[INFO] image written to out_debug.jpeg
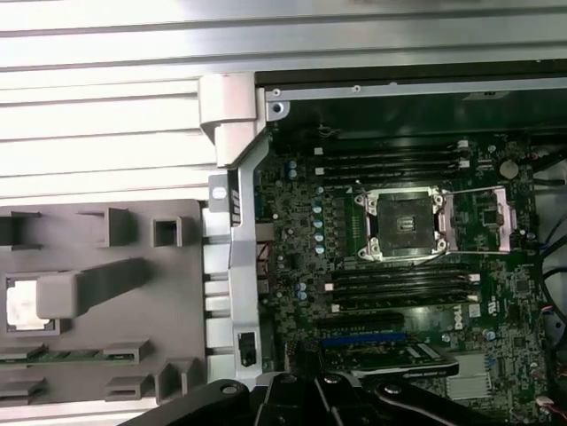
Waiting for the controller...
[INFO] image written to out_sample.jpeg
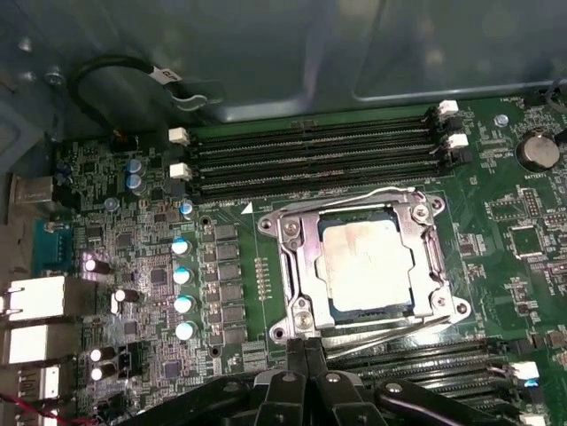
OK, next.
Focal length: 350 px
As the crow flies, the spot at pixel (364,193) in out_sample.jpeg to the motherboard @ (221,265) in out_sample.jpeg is 8.7 centimeters.
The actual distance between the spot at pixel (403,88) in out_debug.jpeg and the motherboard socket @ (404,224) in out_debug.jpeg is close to 17.8 centimeters.
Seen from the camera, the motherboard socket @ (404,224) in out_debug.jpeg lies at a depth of 36.4 centimeters.
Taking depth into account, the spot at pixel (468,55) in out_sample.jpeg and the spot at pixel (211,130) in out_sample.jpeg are 14.2 centimeters apart.
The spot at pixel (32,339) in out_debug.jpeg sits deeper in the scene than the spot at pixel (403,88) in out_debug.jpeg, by 14.8 centimeters.
